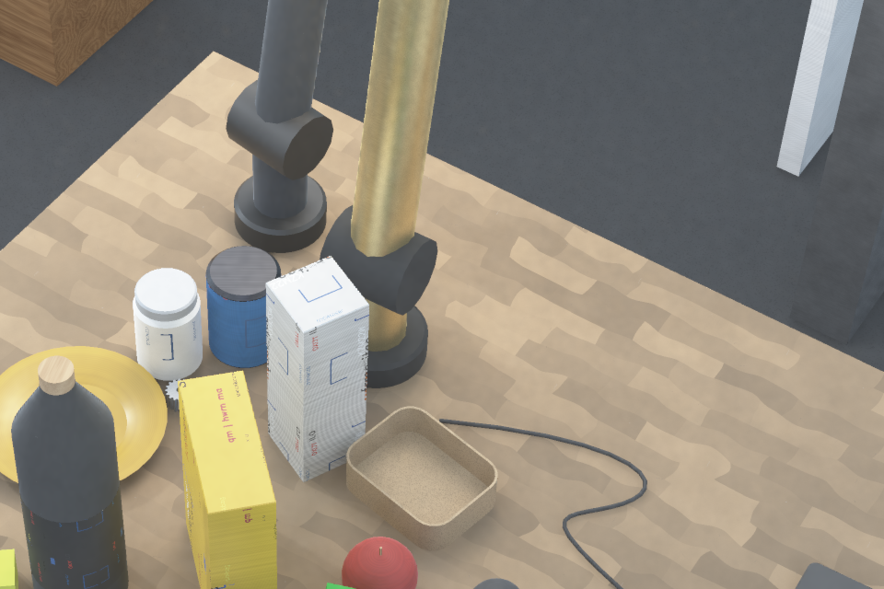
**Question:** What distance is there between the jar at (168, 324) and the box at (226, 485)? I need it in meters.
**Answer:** 0.33

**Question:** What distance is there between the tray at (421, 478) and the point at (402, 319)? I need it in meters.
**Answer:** 0.16

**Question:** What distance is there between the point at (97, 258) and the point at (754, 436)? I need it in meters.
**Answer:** 0.71

